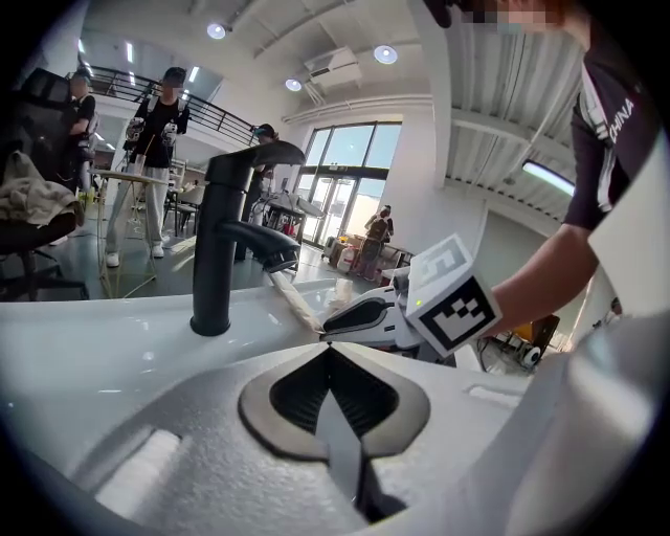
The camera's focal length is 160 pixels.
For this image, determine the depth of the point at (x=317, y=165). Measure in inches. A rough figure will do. 196 in
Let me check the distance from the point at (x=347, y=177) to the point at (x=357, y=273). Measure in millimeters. 3061 mm
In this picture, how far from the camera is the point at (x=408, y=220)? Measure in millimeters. 3272 mm
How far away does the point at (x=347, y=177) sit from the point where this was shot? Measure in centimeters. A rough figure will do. 444 cm
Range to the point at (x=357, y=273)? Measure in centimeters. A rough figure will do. 331 cm
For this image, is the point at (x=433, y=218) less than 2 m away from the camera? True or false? false
